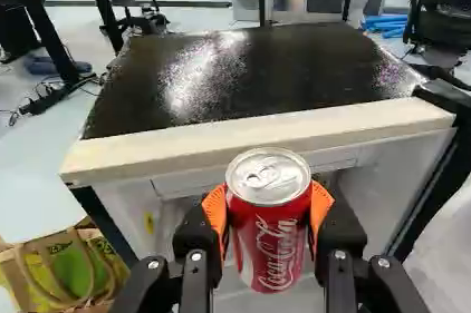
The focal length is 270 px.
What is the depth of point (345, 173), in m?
0.605
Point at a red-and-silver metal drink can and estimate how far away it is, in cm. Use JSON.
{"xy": [269, 183], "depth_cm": 17.6}
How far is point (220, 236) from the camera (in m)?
0.145
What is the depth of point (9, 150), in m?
1.488
